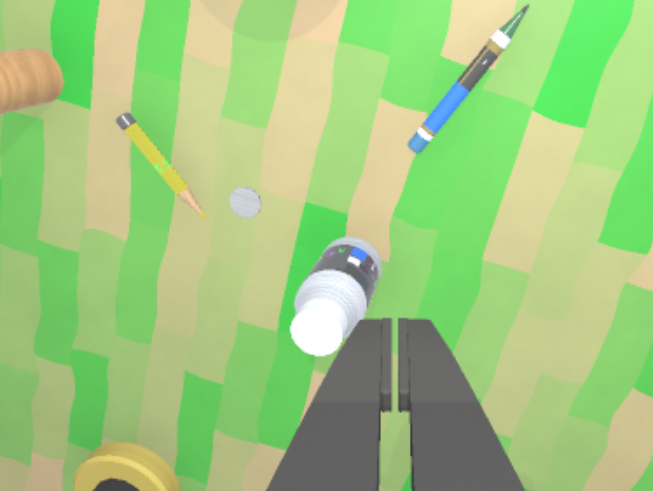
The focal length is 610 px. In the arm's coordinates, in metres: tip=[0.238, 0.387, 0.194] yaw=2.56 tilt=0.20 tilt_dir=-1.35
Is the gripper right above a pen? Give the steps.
Pen: pixel (465, 82)
Going straight down, the gripper lands at: (462, 97)
Error right in the image ≈ 0.003 m
Error up in the image ≈ 0.009 m
Image right, in the arm's axes = (cos(yaw), sin(yaw)) = (cos(2.56), sin(2.56)) = (-0.836, 0.549)
Image up, in the arm's axes = (-sin(yaw), cos(yaw)) = (-0.549, -0.836)
Move = error right * image right + error up * image up = 0.003 * (-0.836, 0.549) + 0.009 * (-0.549, -0.836) = (-0.007, -0.006) m
Target = tip + move = (0.238, 0.387) + (-0.007, -0.006) = (0.231, 0.381) m
Distance to move = sqrt((-0.007)^2 + (-0.006)^2) = 0.009 m
Lined up (within 0.02 m)? 0.009 < 0.02, so yes
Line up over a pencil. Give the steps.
Pencil: pixel (158, 159)
Going straight down, the gripper lands at: (462, 97)
Error right in the image ≈ -0.205 m
Error up in the image ≈ -0.045 m
Image right, in the arm's axes = (cos(yaw), sin(yaw)) = (cos(2.56), sin(2.56)) = (-0.836, 0.549)
Image up, in the arm's axes = (-sin(yaw), cos(yaw)) = (-0.549, -0.836)
Move = error right * image right + error up * image up = -0.205 * (-0.836, 0.549) + (-0.045) * (-0.549, -0.836) = (0.196, -0.075) m
Target = tip + move = (0.238, 0.387) + (0.196, -0.075) = (0.434, 0.312) m
Distance to move = sqrt(0.196^2 + (-0.075)^2) = 0.210 m
Lined up before moving (within 0.02 m)? 0.210 >= 0.02, so no
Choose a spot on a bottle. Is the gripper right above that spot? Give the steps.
Bottle: pixel (336, 296)
Going straight down, the gripper lands at: (462, 97)
Error right in the image ≈ -0.067 m
Error up in the image ≈ -0.106 m
Image right, in the arm's axes = (cos(yaw), sin(yaw)) = (cos(2.56), sin(2.56)) = (-0.836, 0.549)
Image up, in the arm's axes = (-sin(yaw), cos(yaw)) = (-0.549, -0.836)
Move = error right * image right + error up * image up = -0.067 * (-0.836, 0.549) + (-0.106) * (-0.549, -0.836) = (0.114, 0.052) m
Target = tip + move = (0.238, 0.387) + (0.114, 0.052) = (0.352, 0.439) m
Distance to move = sqrt(0.114^2 + 0.052^2) = 0.125 m
Lined up (within 0.02 m)? 0.125 >= 0.02, so no
